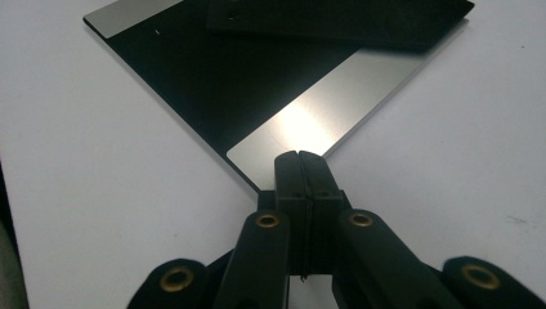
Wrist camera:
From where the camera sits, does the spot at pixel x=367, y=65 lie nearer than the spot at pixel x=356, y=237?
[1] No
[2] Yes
1
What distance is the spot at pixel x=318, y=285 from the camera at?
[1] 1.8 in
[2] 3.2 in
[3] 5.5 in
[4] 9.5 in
2
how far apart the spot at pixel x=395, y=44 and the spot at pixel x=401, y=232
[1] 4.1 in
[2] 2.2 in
1
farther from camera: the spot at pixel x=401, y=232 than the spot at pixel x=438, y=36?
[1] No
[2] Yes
1
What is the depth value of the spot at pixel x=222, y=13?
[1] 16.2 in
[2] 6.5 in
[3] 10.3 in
2
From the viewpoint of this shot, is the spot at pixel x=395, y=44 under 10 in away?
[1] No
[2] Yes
2
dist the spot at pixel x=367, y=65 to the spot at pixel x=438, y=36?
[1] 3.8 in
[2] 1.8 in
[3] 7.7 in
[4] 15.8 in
2
